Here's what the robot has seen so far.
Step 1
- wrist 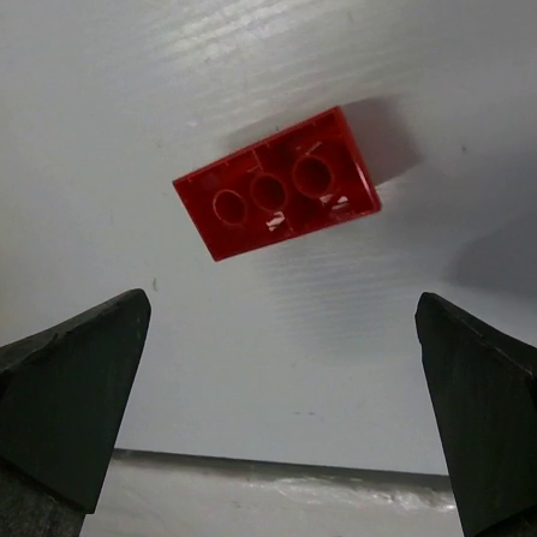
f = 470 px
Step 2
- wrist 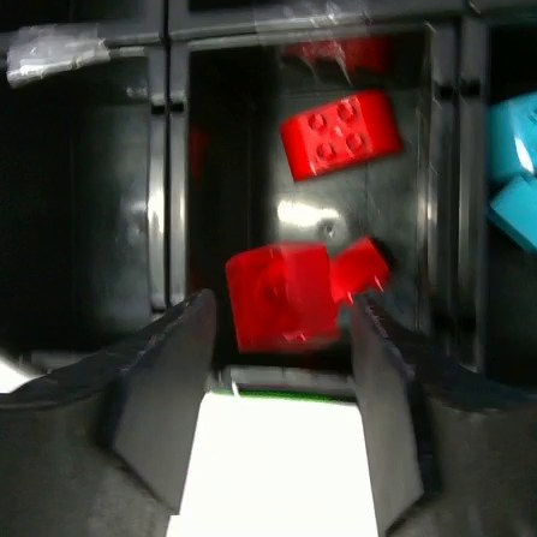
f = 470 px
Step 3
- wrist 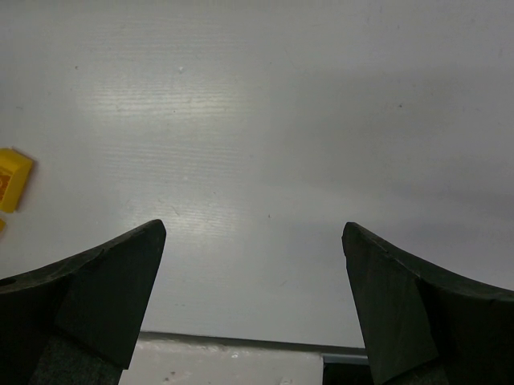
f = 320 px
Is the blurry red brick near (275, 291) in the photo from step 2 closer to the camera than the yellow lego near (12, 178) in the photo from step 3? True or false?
True

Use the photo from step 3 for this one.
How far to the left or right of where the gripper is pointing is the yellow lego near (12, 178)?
Left 24.9 centimeters

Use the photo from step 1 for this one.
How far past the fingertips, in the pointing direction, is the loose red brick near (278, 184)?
2.9 centimeters

